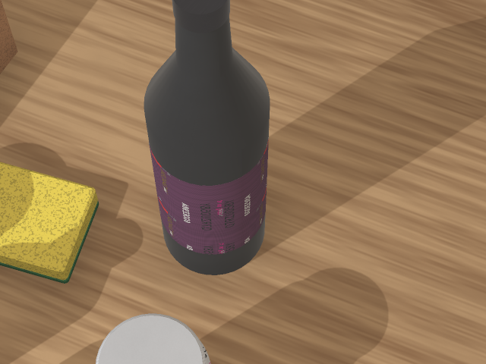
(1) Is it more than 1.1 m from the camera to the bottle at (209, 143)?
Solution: No.
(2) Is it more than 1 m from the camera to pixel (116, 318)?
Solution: No.
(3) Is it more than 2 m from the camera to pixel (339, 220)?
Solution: No.
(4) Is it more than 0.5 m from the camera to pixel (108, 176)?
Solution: Yes.
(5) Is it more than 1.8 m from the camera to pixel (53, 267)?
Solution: No.
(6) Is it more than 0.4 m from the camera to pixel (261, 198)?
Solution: Yes.
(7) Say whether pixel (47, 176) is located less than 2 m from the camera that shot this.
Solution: Yes.
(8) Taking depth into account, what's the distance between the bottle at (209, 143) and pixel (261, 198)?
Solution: 0.115 m.
